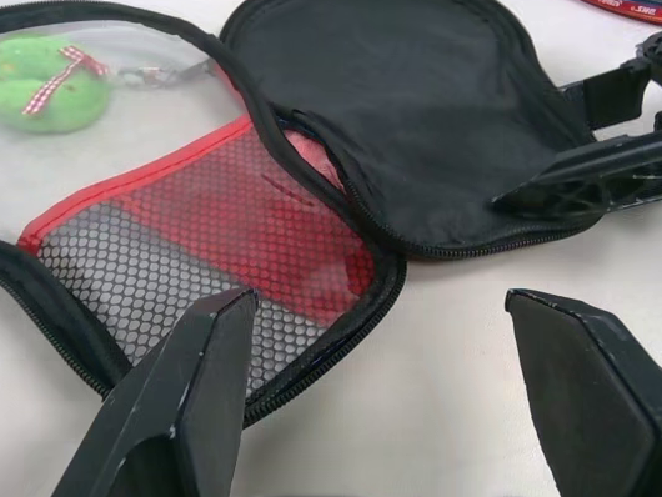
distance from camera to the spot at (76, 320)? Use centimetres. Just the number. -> 15.1
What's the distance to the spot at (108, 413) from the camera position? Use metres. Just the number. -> 0.063
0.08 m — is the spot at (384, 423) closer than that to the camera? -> no
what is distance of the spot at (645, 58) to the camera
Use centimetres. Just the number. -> 19.7
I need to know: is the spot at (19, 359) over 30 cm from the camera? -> no
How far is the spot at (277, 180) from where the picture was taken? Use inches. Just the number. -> 8.2
